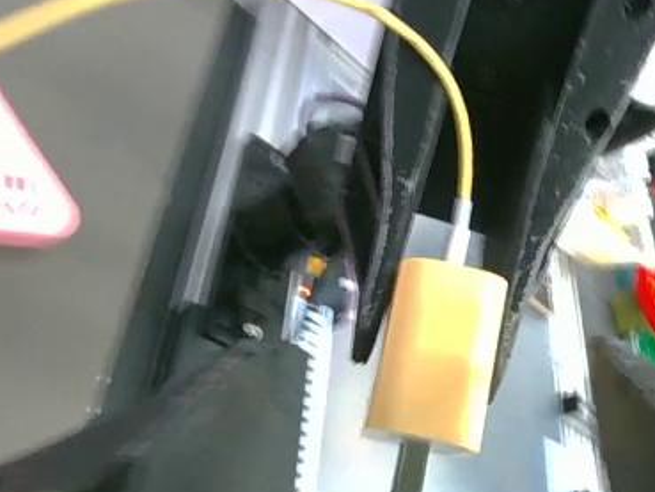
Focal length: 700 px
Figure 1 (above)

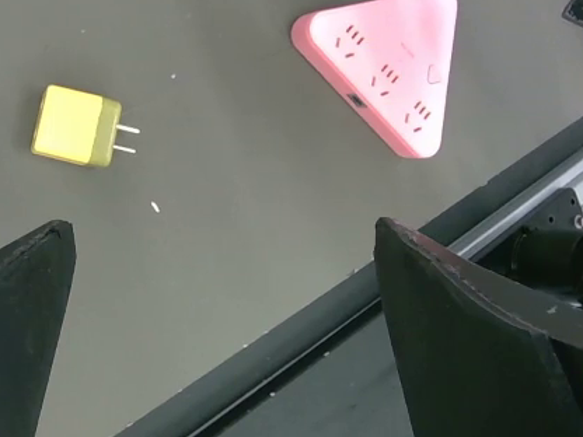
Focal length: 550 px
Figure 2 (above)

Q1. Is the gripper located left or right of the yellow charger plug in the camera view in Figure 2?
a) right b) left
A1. a

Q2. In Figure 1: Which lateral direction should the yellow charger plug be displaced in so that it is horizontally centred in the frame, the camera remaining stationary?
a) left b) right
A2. a

